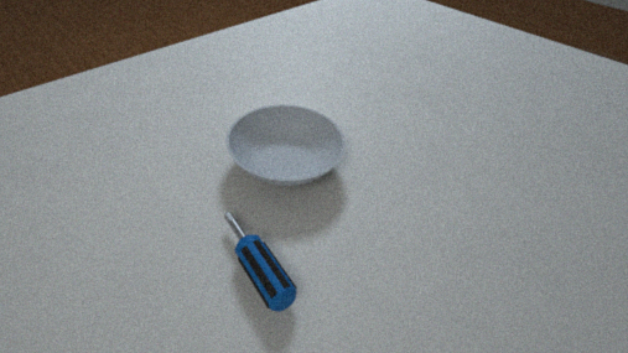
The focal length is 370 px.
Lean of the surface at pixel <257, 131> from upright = 45°
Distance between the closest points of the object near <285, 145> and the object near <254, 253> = 39 mm
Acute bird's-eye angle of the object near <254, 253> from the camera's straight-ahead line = 41°
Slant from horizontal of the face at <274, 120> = 52°
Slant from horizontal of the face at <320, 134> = 49°
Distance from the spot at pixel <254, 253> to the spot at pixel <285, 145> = 153 mm
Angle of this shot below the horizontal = 45°
